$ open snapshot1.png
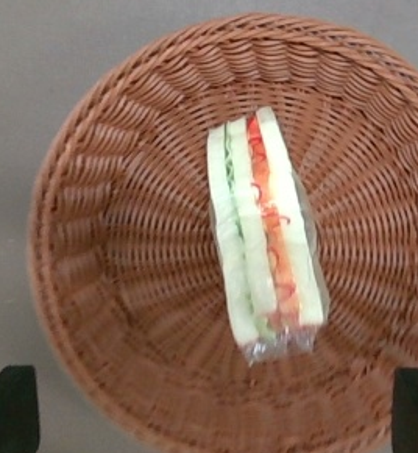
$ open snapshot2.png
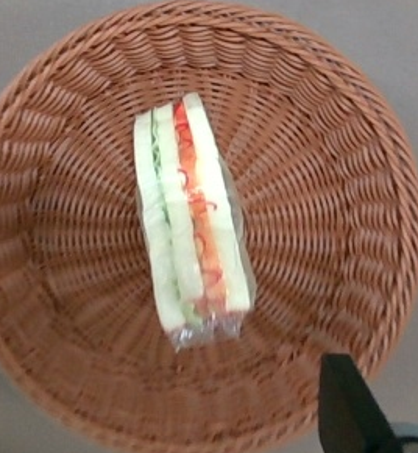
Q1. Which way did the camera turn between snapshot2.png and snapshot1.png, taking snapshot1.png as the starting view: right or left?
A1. Right

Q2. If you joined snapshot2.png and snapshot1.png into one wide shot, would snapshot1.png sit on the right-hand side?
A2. No

